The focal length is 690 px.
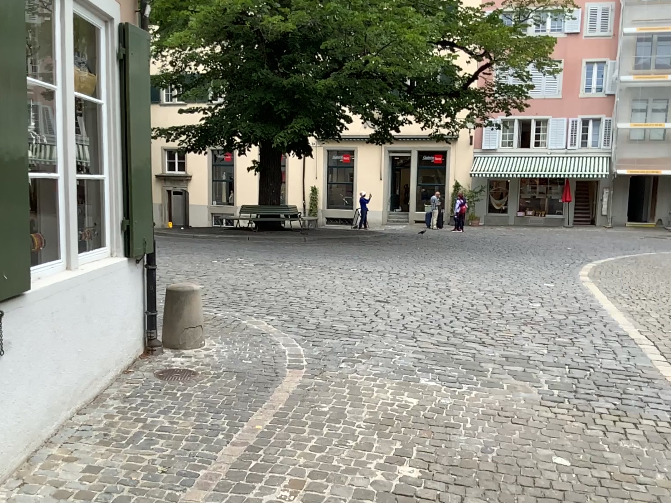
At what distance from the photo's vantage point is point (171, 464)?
334 centimetres

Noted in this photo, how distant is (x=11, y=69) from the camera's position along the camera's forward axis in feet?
9.40

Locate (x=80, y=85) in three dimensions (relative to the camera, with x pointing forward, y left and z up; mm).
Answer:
(3991, 1463, 949)

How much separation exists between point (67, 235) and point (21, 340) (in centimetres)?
94

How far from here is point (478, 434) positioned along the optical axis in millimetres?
4042

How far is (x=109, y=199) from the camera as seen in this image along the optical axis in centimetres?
448

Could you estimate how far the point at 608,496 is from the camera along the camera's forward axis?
130 inches

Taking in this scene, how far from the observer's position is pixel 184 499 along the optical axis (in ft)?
9.82

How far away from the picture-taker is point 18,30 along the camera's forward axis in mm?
2904

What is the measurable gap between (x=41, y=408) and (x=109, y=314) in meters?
1.08

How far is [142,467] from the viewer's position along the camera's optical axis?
327 centimetres

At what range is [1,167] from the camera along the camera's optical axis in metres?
2.85

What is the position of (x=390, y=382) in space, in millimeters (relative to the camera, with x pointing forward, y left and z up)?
(4934, -390, -936)

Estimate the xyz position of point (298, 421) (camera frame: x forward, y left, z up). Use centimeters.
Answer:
(406, 22, -100)

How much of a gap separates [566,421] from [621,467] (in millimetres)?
691

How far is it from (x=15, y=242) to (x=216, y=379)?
6.55 ft
